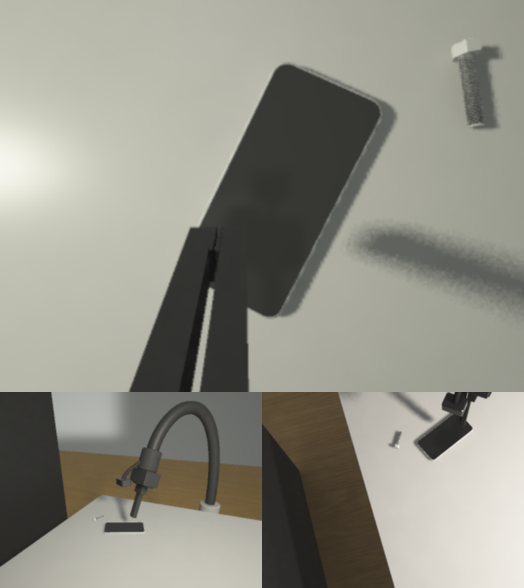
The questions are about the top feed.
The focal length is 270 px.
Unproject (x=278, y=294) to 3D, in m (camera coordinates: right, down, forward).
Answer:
(0.010, 0.060, 0.168)

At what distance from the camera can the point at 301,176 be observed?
6.50 inches

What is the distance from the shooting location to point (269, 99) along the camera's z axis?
0.164 metres

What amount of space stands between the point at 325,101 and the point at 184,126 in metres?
0.091

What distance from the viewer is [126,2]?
0.171 m

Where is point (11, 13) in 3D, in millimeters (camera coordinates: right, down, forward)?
(-176, -129, 174)

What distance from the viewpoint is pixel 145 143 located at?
17.5cm

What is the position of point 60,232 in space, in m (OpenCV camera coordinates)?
(-0.142, 0.025, 0.179)

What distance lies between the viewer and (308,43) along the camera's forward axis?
17.0 centimetres

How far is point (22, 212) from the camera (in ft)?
0.589

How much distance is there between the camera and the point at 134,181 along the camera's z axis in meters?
0.176

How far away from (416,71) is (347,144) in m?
0.063

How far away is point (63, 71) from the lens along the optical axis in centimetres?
17.4

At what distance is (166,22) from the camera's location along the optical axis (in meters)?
0.171
